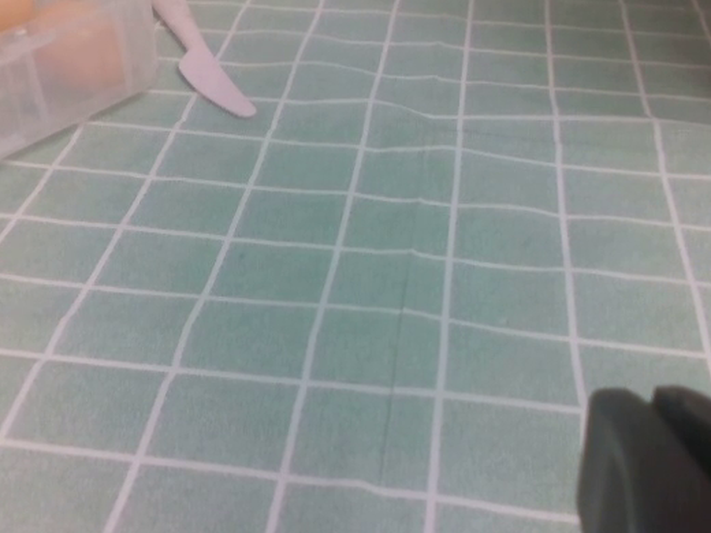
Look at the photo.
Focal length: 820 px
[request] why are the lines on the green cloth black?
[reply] they're not black, they're whitish
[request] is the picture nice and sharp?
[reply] not really, it looks a bit soft and slightly hazy.
[request] Is it more than 6 inches from the camera to the egg box at (12, 78)? Yes or no?
[reply] Yes
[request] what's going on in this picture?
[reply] a checked tablecloth takes up most of the view, with a pale plastic-looking knife and a clear container of round orange-brown things at the top left, and a dark gripper tip at the bottom right.
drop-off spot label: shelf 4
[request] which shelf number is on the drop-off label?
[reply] shelf 4
